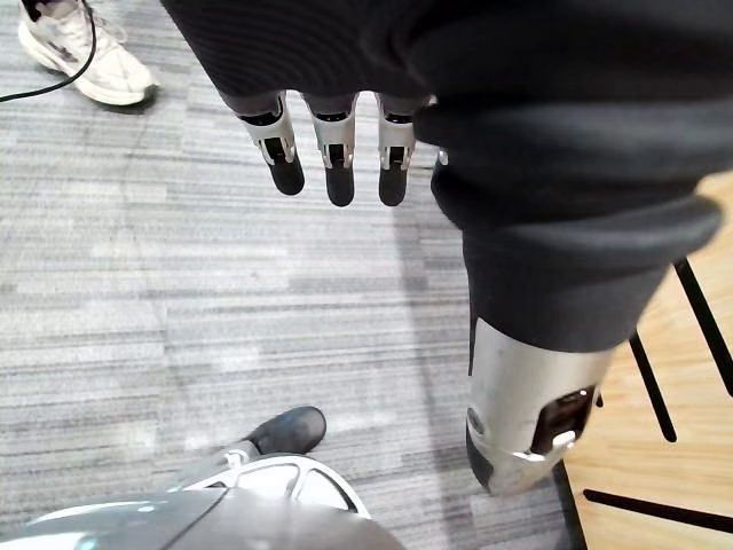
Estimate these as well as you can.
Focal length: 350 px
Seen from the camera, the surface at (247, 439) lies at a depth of 21 inches.
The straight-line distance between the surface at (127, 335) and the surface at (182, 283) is 5 inches.
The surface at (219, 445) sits 22 inches from the camera.
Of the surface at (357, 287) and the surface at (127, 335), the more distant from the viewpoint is the surface at (357, 287).
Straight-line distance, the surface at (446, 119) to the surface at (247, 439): 23 inches.
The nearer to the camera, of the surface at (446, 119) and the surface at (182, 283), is the surface at (446, 119).
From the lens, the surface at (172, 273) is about 25 inches away.
